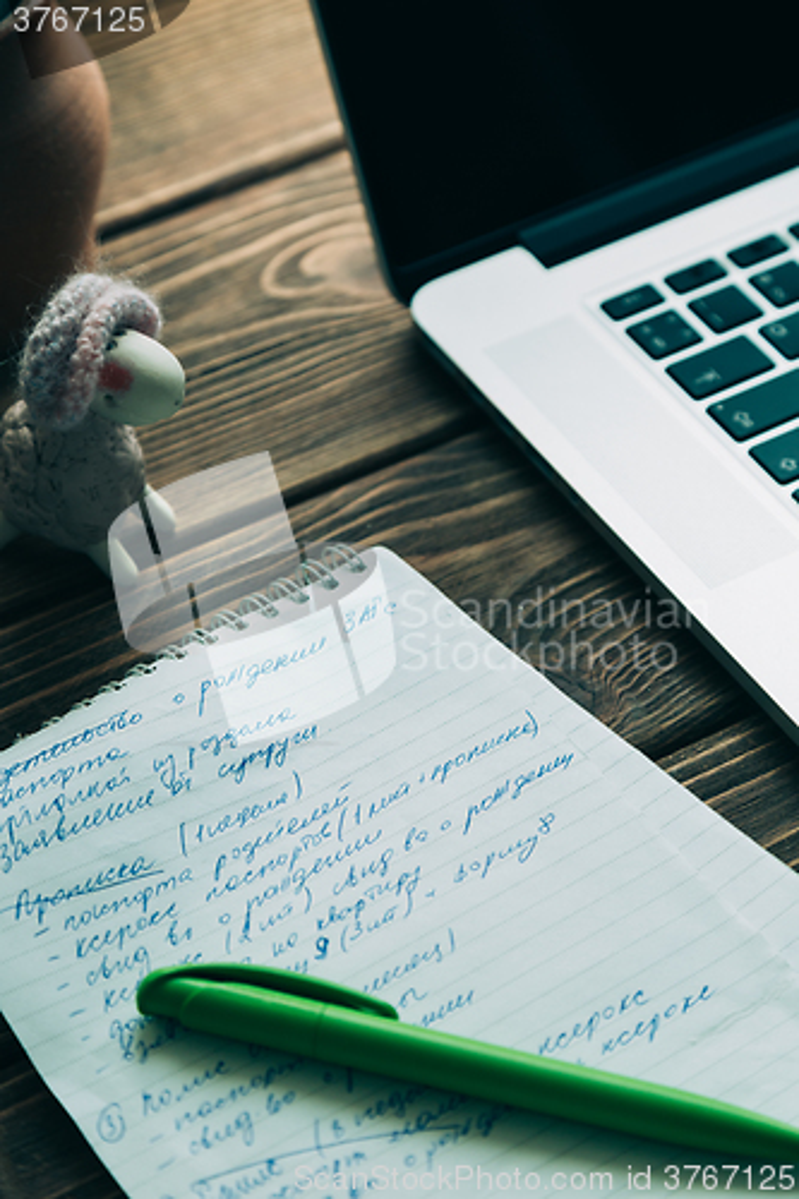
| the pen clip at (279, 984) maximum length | 4 centimetres. |
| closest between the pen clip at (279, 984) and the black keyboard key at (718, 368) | The pen clip. |
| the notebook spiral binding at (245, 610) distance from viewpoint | 30 centimetres. |
